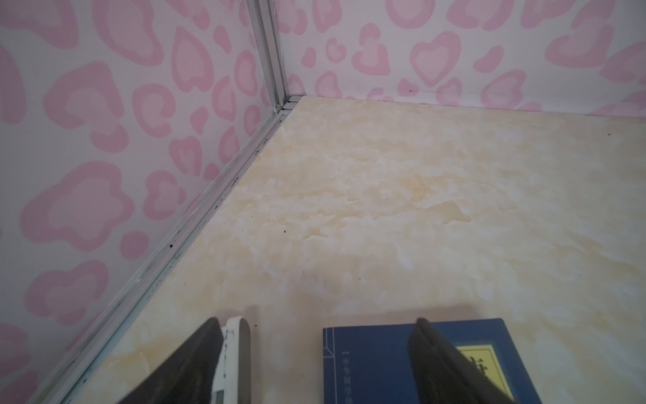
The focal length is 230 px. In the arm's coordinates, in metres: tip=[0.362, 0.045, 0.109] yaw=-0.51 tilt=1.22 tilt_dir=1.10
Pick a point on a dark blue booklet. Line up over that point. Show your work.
Dark blue booklet: at (366, 364)
Going straight down, the gripper lands at: (324, 372)
Offset right in the picture ~ 0.030 m
Offset up in the picture ~ 0.003 m
Picture right, in the arm's axes = (cos(yaw), sin(yaw)) = (cos(-0.51), sin(-0.51)) = (0.873, -0.488)
Picture up, in the arm's axes = (-sin(yaw), cos(yaw)) = (0.488, 0.873)
Move = offset right * picture right + offset up * picture up = 0.030 * (0.873, -0.488) + 0.003 * (0.488, 0.873) = (0.028, -0.012) m
Goal = tip + move = (0.362, 0.045) + (0.028, -0.012) = (0.390, 0.033) m
Length of the move = sqrt(0.028**2 + (-0.012)**2) = 0.030 m
Lined up to begin with (within 0.02 m)? 0.030 >= 0.02, so no
